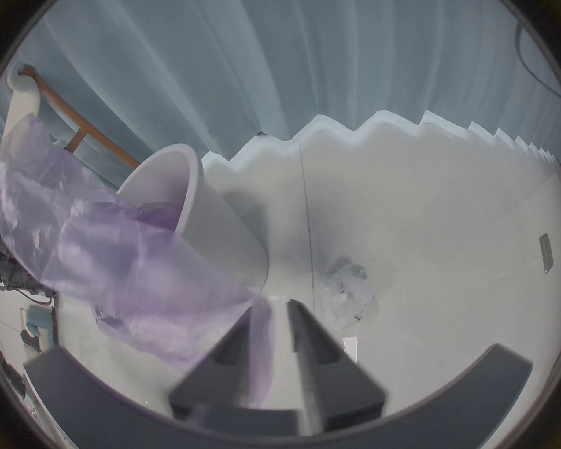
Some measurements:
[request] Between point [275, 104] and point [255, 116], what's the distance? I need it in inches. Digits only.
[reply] 3.6
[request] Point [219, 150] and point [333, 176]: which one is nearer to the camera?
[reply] point [333, 176]
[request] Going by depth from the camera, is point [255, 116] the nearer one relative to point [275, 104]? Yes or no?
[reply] No
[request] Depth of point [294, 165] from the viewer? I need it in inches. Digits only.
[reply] 15.6
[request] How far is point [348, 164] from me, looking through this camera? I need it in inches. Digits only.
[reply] 13.5
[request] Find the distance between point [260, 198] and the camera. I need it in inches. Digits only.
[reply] 15.4
